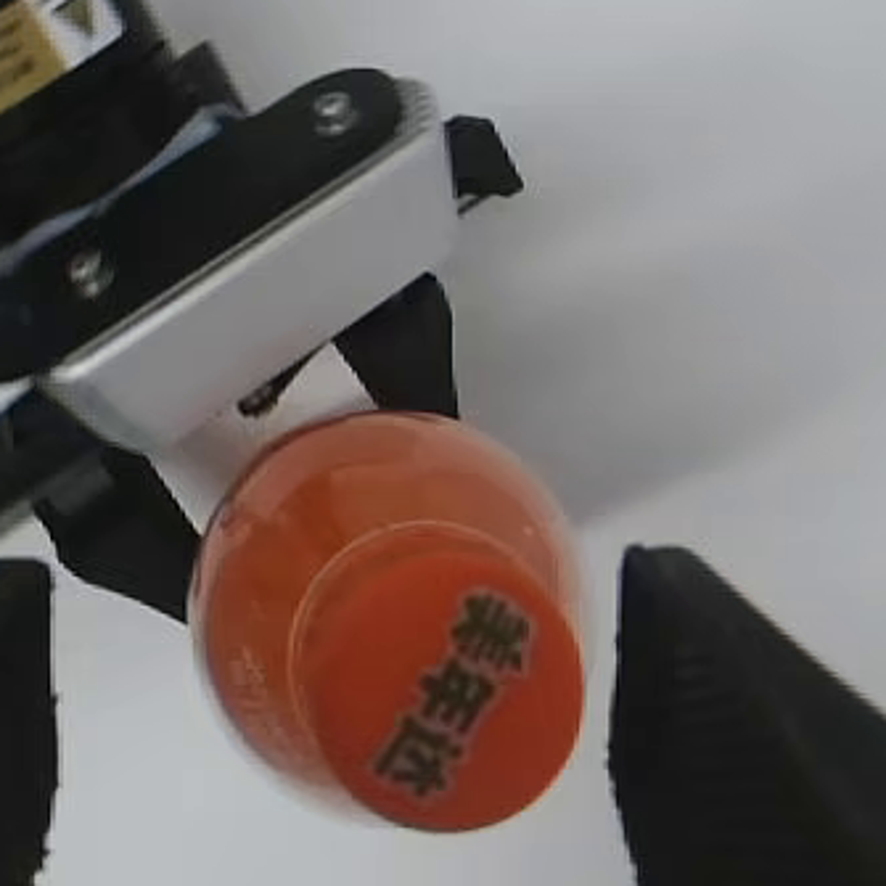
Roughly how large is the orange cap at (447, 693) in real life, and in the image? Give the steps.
Physical size ≈ 3.2 cm
Edge pixels: (388, 531), (496, 824)
Apparent size = √((496 - 388)² + (824 - 531)²) = 312 px
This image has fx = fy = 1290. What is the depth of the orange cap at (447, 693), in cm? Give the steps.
Depth = focal length × physical size / apparent size = 1290 × 3.2 / 312 = 13.2 cm
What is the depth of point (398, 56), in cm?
38.3
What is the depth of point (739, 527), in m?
0.38
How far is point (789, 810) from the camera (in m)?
0.08
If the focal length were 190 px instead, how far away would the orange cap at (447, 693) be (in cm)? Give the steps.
Depth = focal length × physical size / apparent size = 190 × 3.2 / 312 = 1.9 cm
